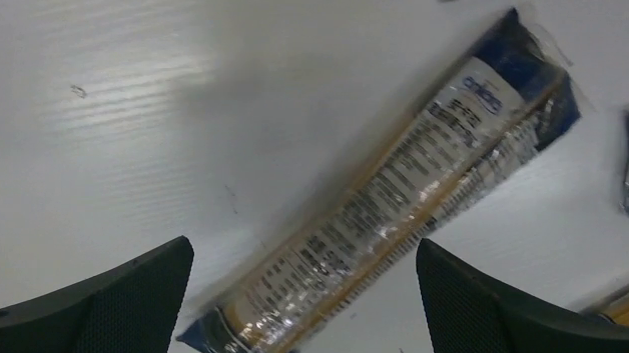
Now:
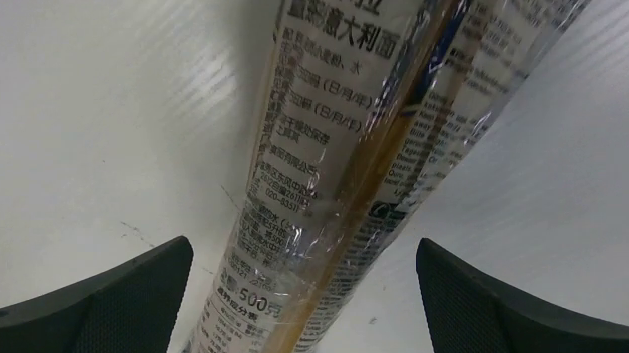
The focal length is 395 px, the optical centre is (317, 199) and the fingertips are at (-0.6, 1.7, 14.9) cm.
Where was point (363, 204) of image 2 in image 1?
[423, 217]
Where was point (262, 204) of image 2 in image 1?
[372, 199]
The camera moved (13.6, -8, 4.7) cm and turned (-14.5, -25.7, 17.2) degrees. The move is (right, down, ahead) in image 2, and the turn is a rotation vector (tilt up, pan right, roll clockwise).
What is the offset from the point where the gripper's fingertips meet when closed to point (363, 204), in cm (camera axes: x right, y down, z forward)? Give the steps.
In image 1: (423, 217)
Lens distortion: small
With the camera's turn undone = (423, 217) rotated by (14.5, 25.7, -17.2) degrees = (647, 30)
Disparity in x = 647 - 363 = 284 px
Pixels from centre = 647 - 317 = 330 px
Depth = (focal length * move right - pixels from centre * move ahead) / disparity = (395 * 13.6 - 330 * 4.7) / 284 = (5372 - 1551) / 284 = 3821 / 284 = 13.5 cm
Right of the camera = (x - centre x) * depth / focal length = (363 - 317) * 13.5 / 395 = 1.6 cm
Down from the camera = (y - centre y) * depth / focal length = (204 - 199) * 13.5 / 395 = 0.2 cm
Offset = (right, down, depth) - fingertips = (1.6, 0.2, 13.5) - (-0.6, 1.7, 14.9) = (2.2, -1.5, -1.4) cm
Would the fingertips close on that exact spot? no
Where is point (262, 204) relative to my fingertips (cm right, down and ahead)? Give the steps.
In image 1: (372, 199)
Lens distortion: small
With the camera's turn undone = (372, 199) rotated by (14.5, 25.7, -17.2) degrees = (564, 35)
Disparity in x = 564 - 262 = 302 px
Pixels from centre = 564 - 317 = 247 px
Depth = (focal length * move right - pixels from centre * move ahead) / disparity = (395 * 13.6 - 247 * 4.7) / 302 = (5372 - 1160.9) / 302 = 4211.1 / 302 = 13.9 cm
Right of the camera = (x - centre x) * depth / focal length = (262 - 317) * 13.9 / 395 = -1.9 cm
Down from the camera = (y - centre y) * depth / focal length = (204 - 199) * 13.9 / 395 = 0.2 cm
Offset = (right, down, depth) - fingertips = (-1.9, 0.2, 13.9) - (-0.6, 1.7, 14.9) = (-1.3, -1.5, -1.0) cm
Would the fingertips close on that exact spot? maybe
